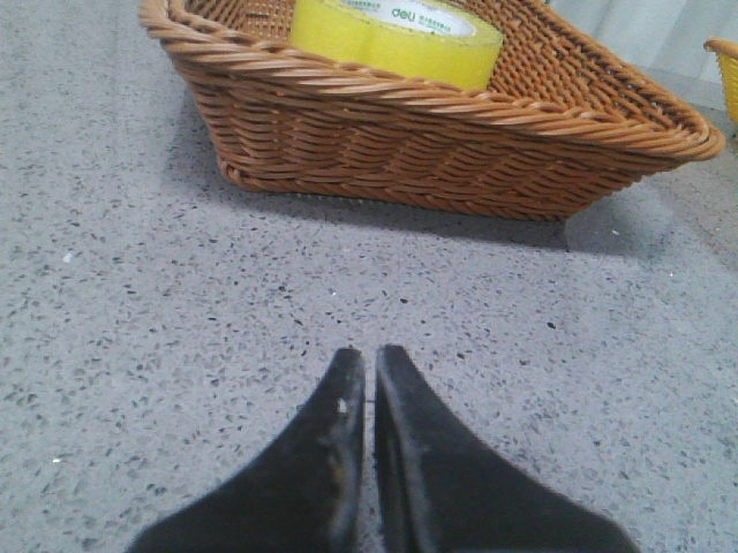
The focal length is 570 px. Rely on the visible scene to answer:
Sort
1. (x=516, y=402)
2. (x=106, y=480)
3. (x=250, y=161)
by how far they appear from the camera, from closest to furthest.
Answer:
1. (x=106, y=480)
2. (x=516, y=402)
3. (x=250, y=161)

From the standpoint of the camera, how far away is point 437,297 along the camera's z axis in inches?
8.60

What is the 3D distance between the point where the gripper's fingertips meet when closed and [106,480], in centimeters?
6.6

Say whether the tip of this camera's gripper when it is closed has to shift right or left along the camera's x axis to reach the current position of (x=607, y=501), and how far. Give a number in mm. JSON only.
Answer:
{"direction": "right", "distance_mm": 68}

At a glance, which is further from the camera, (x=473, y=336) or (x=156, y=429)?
(x=473, y=336)

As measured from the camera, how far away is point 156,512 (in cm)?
13.0

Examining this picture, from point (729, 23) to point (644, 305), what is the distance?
59.6 cm

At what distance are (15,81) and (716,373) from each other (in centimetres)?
33.4

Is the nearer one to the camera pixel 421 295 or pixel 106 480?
pixel 106 480

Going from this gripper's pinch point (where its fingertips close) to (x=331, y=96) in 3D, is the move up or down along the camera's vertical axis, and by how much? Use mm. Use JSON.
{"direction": "up", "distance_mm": 86}

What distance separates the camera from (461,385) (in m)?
0.19

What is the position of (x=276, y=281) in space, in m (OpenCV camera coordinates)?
(-0.033, 0.010, 0.203)

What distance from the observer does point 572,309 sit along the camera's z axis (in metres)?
0.23

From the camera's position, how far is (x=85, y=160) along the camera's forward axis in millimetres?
234

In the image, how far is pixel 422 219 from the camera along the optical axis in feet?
0.86

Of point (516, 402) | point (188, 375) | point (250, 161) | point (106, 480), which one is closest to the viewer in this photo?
point (106, 480)

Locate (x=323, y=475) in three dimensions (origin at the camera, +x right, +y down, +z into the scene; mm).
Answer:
(-5, 26, 67)

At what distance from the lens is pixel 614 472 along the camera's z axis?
0.17 m

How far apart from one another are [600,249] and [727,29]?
1.856 feet

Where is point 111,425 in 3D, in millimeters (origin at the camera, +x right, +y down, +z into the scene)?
(-65, 43, 144)

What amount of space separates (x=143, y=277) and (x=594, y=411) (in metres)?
0.16

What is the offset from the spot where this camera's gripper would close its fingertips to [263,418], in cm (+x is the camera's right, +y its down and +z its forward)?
(-2.9, 1.2, 4.0)

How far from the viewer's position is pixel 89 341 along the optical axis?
163 mm

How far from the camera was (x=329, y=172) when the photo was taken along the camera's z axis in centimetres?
23.2

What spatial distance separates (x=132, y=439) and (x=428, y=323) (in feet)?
0.34

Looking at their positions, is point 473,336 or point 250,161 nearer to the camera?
point 473,336

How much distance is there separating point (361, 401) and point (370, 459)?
0.98 inches
